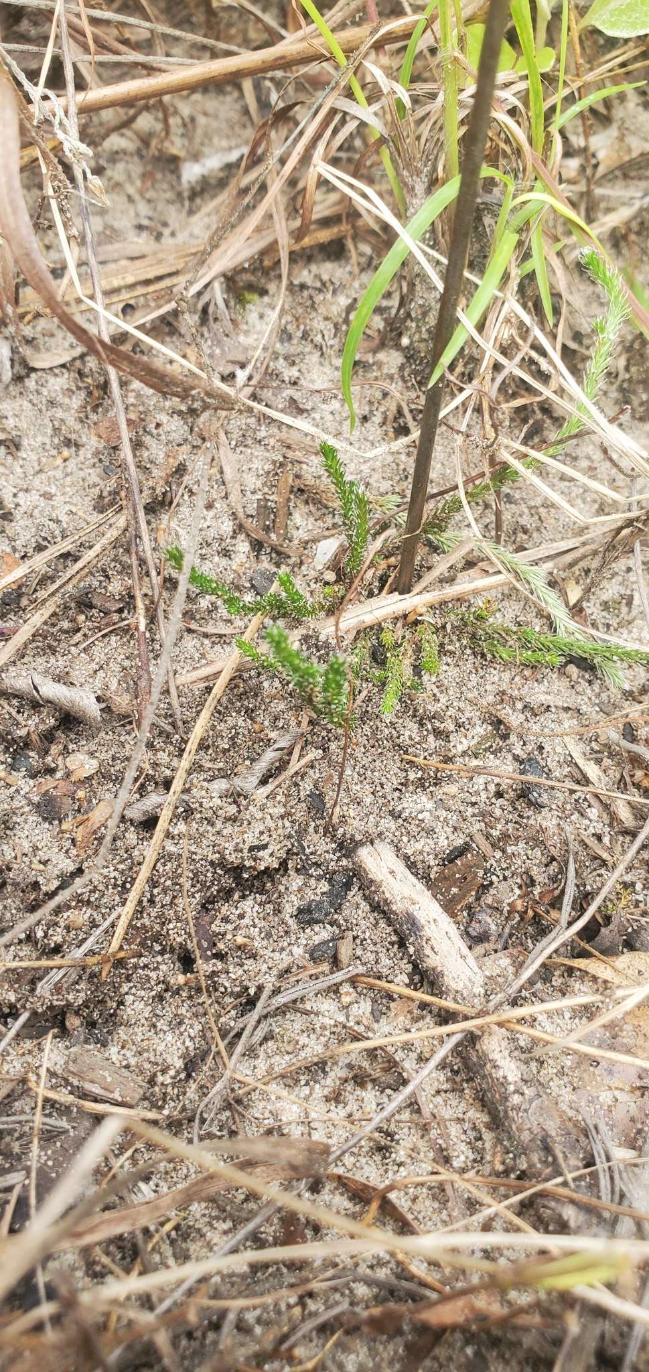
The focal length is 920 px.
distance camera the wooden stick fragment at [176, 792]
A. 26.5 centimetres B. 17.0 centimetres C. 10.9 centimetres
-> A. 26.5 centimetres
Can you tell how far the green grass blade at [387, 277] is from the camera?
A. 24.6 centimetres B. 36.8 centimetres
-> A. 24.6 centimetres
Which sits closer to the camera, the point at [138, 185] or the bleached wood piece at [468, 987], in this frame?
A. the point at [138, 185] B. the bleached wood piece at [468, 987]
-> B. the bleached wood piece at [468, 987]
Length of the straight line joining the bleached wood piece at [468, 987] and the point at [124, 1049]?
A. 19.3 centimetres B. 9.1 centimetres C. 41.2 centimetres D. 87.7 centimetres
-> B. 9.1 centimetres
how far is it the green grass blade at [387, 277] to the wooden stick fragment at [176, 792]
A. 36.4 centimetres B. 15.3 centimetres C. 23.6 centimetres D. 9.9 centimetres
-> B. 15.3 centimetres
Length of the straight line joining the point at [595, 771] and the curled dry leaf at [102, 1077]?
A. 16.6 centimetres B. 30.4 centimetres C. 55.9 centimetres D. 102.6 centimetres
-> A. 16.6 centimetres
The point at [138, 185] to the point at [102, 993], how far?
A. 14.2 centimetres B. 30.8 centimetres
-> B. 30.8 centimetres
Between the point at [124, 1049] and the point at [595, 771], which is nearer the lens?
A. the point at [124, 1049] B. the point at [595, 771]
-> A. the point at [124, 1049]
